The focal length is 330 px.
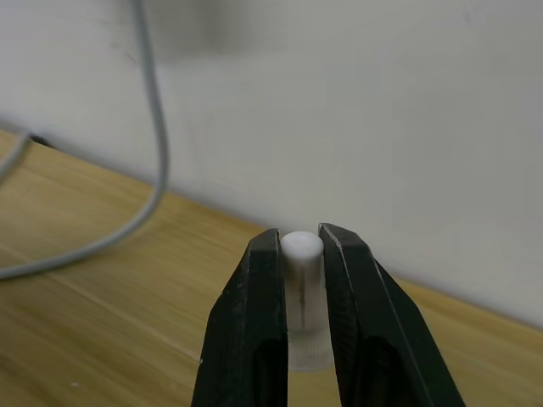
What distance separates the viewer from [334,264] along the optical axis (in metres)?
0.082

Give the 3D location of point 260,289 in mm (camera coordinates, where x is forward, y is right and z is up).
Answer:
(68, -2, -17)

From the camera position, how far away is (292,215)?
0.787ft

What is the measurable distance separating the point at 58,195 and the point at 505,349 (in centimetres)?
34.3

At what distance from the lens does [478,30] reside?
0.122 m

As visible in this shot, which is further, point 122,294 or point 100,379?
point 122,294

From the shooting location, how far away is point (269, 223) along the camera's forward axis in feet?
0.848

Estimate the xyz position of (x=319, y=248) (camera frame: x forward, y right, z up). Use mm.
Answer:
(91, 13, -12)

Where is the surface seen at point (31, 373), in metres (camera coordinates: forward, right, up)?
(0.178, -0.130, -0.091)

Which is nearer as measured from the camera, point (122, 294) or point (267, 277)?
point (267, 277)

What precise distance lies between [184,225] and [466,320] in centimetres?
20.1

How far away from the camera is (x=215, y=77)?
189 mm

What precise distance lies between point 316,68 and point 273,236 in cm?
10.6

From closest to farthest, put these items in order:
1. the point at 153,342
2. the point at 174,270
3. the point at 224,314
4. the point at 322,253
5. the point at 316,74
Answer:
the point at 224,314
the point at 322,253
the point at 316,74
the point at 153,342
the point at 174,270

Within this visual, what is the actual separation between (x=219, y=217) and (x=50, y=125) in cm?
21.8

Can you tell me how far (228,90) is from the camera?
191 mm

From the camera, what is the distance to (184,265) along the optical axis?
0.229 m

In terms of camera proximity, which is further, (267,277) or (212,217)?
(212,217)

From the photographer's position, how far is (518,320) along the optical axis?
201 mm

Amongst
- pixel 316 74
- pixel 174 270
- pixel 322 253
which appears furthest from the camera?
pixel 174 270

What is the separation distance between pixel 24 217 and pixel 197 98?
0.181 meters

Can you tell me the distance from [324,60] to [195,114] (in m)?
0.095

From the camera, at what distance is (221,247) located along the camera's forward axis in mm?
241
